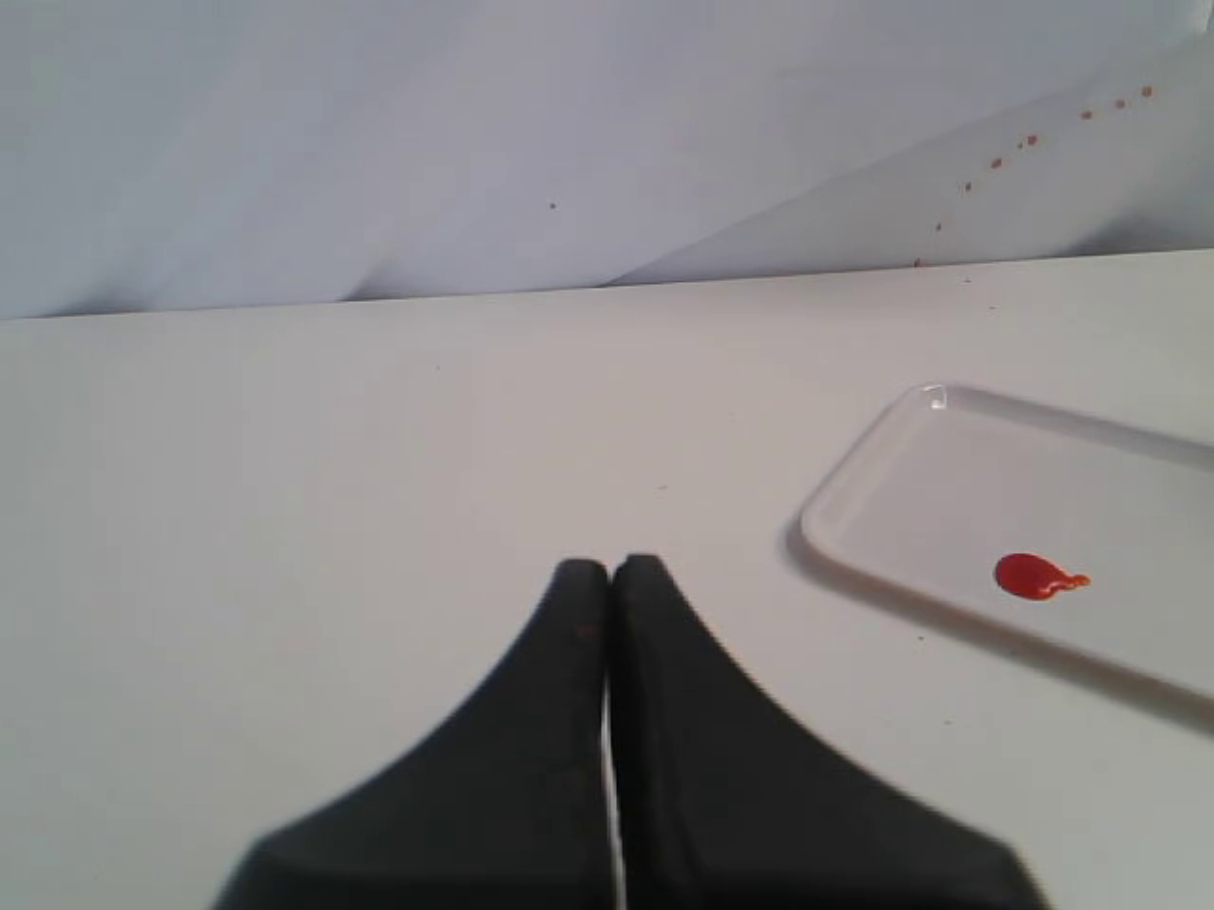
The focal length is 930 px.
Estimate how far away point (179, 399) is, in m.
0.58
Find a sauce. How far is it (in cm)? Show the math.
Location: (1036, 575)
Endpoints: (994, 577), (1087, 577)
Size in pixels = 1087 - 994 = 93 px
True size ≈ 3.9 cm
Depth = focal length * true size / size in pixels = 930 * 3.9 / 93 = 39.0 cm
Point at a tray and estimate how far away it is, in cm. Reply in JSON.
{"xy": [909, 499], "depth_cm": 45.9}
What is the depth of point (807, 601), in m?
0.40
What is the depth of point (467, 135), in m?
0.64
